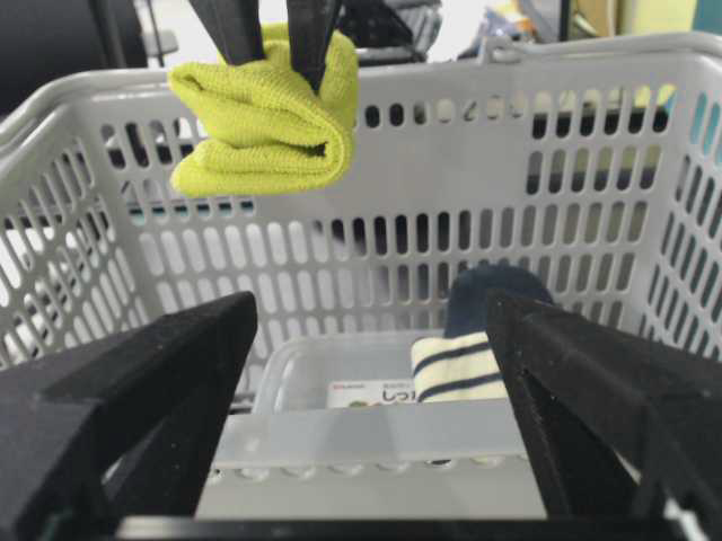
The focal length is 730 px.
Range to the basket at (x=103, y=259)? Roughly is fine. -> 0.43 metres
Range to the point at (x=221, y=414)? Roughly is fine. -> 0.14 metres
Range to the point at (x=662, y=171)? Roughly is fine. -> 0.44 metres
